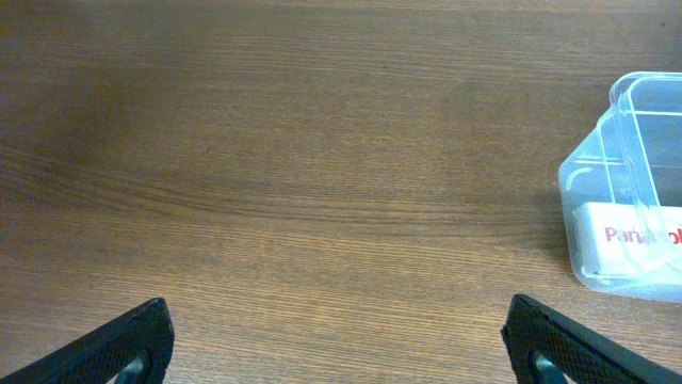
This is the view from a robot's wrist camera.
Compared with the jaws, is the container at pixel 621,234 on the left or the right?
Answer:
Right.
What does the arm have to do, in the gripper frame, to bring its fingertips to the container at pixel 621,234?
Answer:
Right by 204 millimeters, then down by 64 millimeters, then forward by 140 millimeters.
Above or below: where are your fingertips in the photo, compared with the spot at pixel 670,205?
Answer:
Below.
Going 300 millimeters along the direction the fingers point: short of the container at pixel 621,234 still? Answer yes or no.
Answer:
No.
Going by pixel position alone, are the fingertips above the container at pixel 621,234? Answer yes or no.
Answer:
No.
